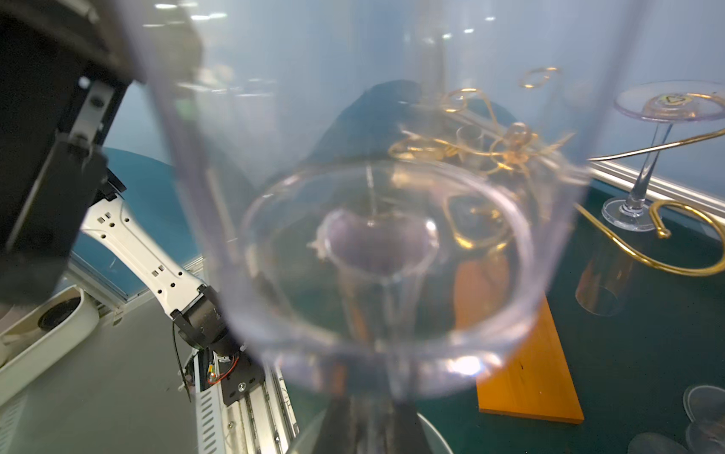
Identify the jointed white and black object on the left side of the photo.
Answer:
It is a robot arm.
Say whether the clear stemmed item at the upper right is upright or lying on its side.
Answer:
It is standing upright on its round base.
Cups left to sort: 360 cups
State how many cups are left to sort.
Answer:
There are 360 cups left to sort.
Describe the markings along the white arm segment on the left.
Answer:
A row of small dark holes
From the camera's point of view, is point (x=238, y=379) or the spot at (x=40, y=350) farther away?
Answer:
The spot at (x=40, y=350)
